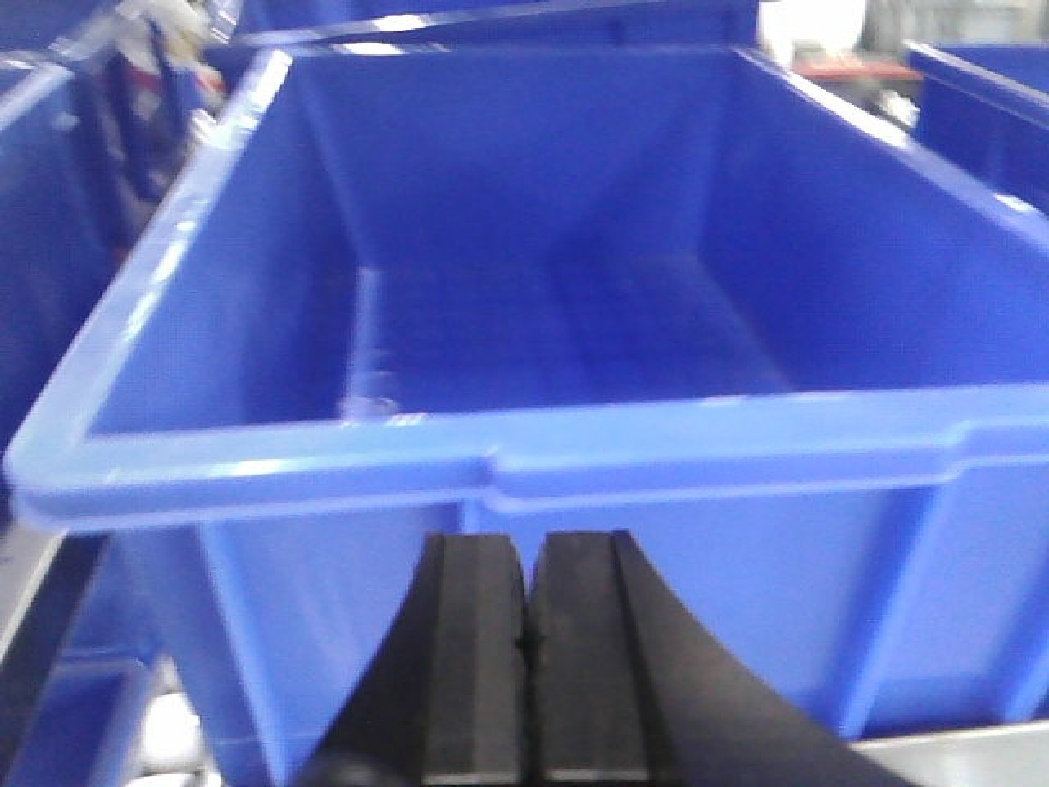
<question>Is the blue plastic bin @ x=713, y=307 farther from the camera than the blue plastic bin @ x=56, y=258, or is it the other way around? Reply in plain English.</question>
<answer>Between the blue plastic bin @ x=713, y=307 and the blue plastic bin @ x=56, y=258, the more distant from the lens is the blue plastic bin @ x=713, y=307.</answer>
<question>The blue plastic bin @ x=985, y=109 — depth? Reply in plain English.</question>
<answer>Looking through the camera, the blue plastic bin @ x=985, y=109 is about 0.527 meters away.</answer>
